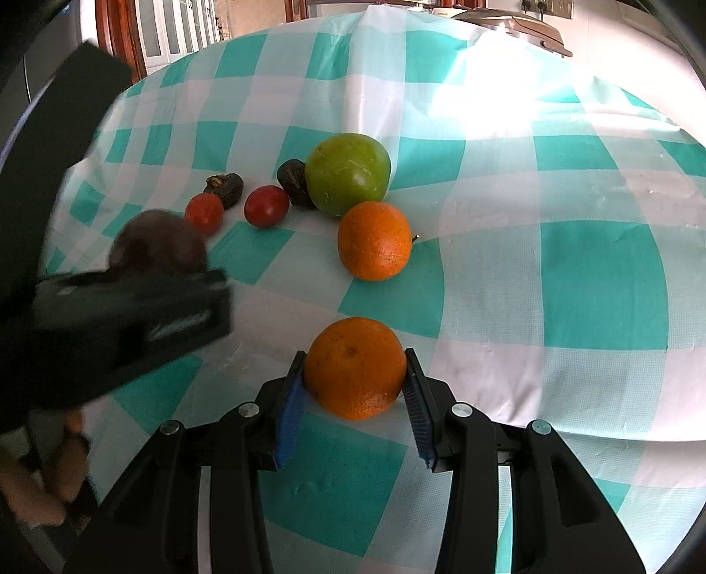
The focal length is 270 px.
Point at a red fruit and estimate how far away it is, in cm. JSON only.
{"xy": [268, 204], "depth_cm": 18.0}
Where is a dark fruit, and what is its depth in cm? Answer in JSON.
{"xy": [290, 174], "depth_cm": 18.7}
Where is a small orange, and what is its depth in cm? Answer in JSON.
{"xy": [354, 363], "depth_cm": 10.1}
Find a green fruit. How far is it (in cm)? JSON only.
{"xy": [347, 170], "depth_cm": 15.9}
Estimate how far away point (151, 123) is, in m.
0.230
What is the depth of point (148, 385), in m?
0.115
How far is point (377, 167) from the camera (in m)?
0.164
